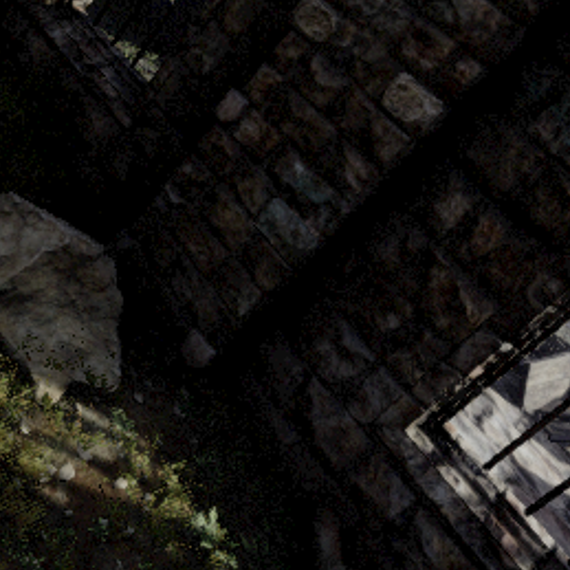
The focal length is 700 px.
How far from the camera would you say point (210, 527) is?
17.2ft

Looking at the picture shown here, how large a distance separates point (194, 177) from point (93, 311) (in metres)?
1.38

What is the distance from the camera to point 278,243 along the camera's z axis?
5.58 meters

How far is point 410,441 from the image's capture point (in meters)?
5.85

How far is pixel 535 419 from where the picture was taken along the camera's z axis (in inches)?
446

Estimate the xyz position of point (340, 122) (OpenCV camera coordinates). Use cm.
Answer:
(39, -122, 527)

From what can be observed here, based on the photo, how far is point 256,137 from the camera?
557 centimetres

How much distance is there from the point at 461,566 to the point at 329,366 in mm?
1524

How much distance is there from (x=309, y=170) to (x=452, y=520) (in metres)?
2.61

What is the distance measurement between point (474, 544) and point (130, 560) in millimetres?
2405

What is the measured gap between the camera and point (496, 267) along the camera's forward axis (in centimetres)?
532

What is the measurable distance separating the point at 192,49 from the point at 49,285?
248 cm

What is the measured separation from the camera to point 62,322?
5291 mm

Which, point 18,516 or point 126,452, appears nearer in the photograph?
point 18,516

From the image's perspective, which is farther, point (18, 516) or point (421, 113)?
point (421, 113)

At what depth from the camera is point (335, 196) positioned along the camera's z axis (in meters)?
5.37

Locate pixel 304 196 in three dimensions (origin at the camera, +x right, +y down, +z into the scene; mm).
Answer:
(128, -692, 5475)

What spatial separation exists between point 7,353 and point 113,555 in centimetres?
144

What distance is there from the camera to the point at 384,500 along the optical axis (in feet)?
19.5

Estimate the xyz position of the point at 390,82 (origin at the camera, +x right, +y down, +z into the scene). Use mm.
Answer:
(732, -1446, 5027)
